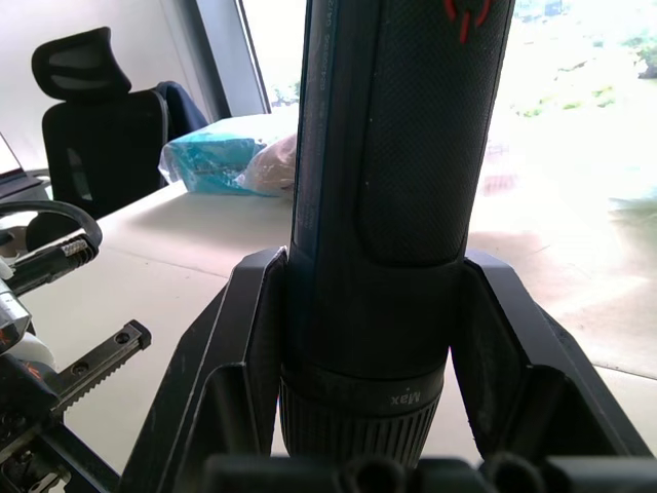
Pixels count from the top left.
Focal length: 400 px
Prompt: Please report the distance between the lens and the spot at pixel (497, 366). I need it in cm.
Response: Looks like 6.5 cm.

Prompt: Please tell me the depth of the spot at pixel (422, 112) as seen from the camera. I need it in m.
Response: 0.063 m or so.

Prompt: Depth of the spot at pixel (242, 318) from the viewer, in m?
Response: I'd estimate 0.066 m.

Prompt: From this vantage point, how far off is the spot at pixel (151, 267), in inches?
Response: It's 17.9 in away.

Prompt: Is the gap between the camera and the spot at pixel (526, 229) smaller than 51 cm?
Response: yes

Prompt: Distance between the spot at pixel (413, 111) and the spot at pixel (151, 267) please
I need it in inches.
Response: Just about 17.8 in.

